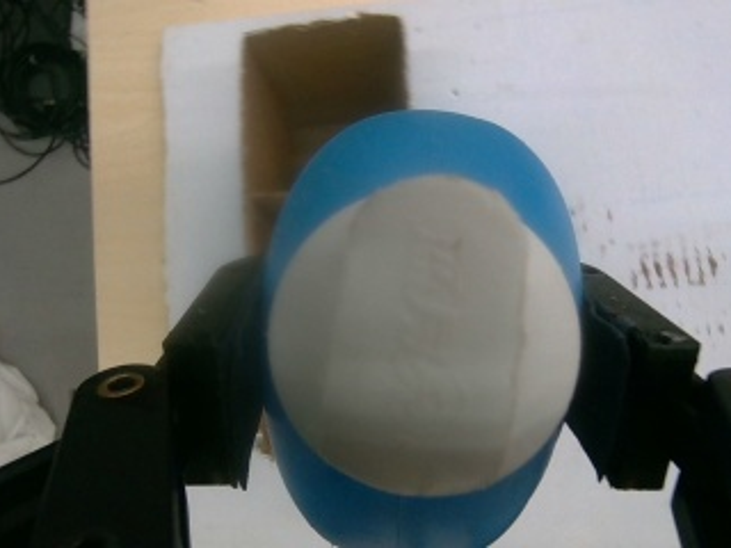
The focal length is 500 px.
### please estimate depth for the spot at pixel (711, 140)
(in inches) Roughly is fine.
About 17 inches from the camera.

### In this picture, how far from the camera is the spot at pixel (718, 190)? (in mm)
429 millimetres from the camera.

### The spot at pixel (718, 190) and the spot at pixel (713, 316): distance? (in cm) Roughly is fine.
Estimated: 11 centimetres.

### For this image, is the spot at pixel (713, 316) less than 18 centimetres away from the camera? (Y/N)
N

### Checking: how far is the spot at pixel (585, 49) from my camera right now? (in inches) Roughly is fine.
Somewhere near 17 inches.

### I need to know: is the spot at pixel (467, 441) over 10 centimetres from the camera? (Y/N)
N

